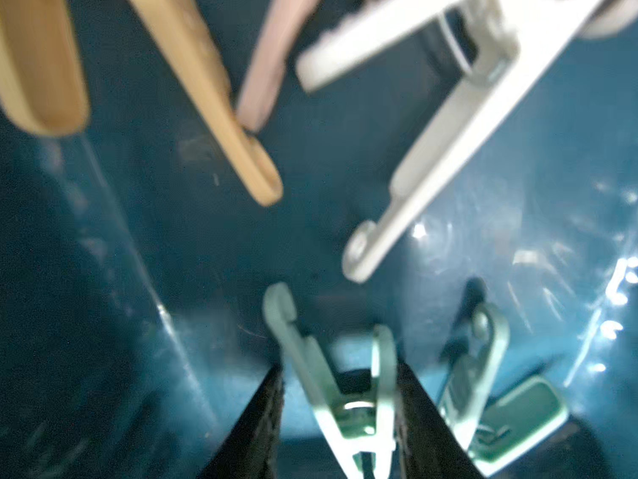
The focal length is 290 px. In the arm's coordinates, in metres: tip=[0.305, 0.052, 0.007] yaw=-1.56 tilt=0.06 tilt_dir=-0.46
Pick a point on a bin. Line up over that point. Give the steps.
Bin: pixel (43, 322)
Spot straight below the gripper: (333, 380)
Offset right in the image ≈ -0.060 m
Offset up in the image ≈ 0.043 m
Image right, in the arm's axes = (cos(yaw), sin(yaw)) = (cos(-1.56), sin(-1.56)) = (0.011, -1.000)
Image up, in the arm's axes = (-sin(yaw), cos(yaw)) = (1.000, 0.011)
Move = offset right · image right + offset up · image up = -0.060 · (0.011, -1.000) + 0.043 · (1.000, 0.011) = (0.042, 0.060) m
Goal = tip + move = (0.305, 0.052) + (0.042, 0.060) = (0.347, 0.112) m
Length of the move = √(0.042² + 0.060²) = 0.073 m
Already lined up (within 0.02 m)? 0.073 ≥ 0.02, so no
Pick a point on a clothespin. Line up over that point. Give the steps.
Clothespin: pixel (356, 410)
Spot straight below the gripper: (333, 380)
Offset right in the image ≈ 0.007 m
Offset up in the image ≈ -0.003 m
Image right, in the arm's axes = (cos(yaw), sin(yaw)) = (cos(-1.56), sin(-1.56)) = (0.011, -1.000)
Image up, in the arm's axes = (-sin(yaw), cos(yaw)) = (1.000, 0.011)
Move = offset right · image right + offset up · image up = 0.007 · (0.011, -1.000) + (-0.003) · (1.000, 0.011) = (-0.003, -0.007) m
Goal = tip + move = (0.305, 0.052) + (-0.003, -0.007) = (0.302, 0.045) m
Length of the move = √((-0.003)² + (-0.007)²) = 0.008 m
Already lined up (within 0.02 m)? 0.008 < 0.02, so yes
